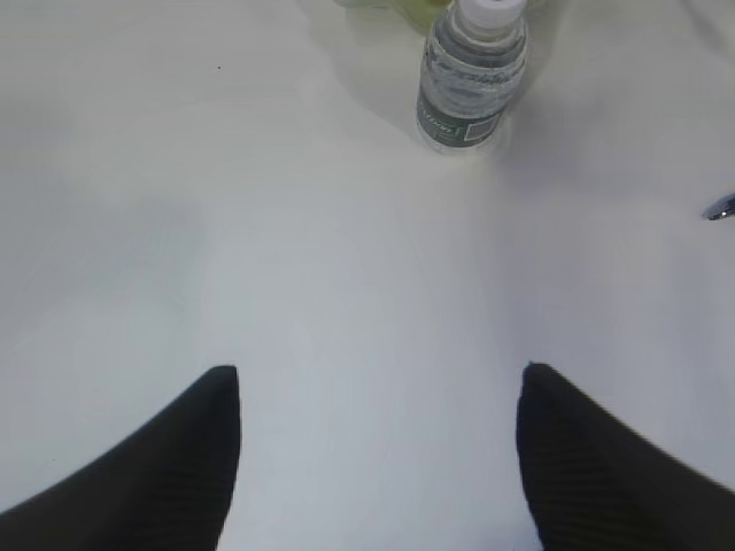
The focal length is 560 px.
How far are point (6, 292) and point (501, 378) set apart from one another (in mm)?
374

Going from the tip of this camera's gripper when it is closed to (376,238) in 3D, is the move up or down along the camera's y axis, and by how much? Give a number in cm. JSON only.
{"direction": "up", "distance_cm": 4.6}

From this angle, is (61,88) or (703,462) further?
(61,88)

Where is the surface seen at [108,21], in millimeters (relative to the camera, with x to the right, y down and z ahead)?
(-208, -190, 458)

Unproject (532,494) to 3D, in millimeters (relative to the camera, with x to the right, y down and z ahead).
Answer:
(32, 46, 111)

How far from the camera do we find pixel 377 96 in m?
0.437

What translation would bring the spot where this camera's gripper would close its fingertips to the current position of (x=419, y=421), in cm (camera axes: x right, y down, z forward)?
(3.4, 8.5, 28.0)

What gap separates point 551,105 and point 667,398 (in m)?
0.226

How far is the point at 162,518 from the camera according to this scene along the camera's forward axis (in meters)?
0.080

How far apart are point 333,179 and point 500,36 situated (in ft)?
0.606

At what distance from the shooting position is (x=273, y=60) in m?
0.445

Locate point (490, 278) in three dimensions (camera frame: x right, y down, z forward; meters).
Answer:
(0.090, 0.015, 0.412)

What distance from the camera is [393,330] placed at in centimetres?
41.0

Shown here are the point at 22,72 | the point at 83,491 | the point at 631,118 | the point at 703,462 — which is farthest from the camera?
the point at 22,72

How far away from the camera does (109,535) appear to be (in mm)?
64

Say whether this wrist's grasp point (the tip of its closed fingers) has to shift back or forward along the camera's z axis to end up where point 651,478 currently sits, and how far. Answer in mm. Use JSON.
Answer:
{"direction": "back", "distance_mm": 44}

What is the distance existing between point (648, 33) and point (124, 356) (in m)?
0.461

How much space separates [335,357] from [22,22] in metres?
0.372

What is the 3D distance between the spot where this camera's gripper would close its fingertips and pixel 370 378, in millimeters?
291

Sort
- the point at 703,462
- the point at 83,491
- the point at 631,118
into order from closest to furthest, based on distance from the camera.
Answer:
the point at 83,491
the point at 703,462
the point at 631,118

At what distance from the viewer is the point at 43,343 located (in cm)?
42.4

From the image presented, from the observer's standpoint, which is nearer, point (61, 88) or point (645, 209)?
point (645, 209)

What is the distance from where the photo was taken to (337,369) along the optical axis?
409 mm

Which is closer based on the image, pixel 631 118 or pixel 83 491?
pixel 83 491

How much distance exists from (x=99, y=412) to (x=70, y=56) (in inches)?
11.00

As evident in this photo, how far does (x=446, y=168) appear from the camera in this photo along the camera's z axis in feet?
1.396

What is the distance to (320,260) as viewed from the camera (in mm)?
421
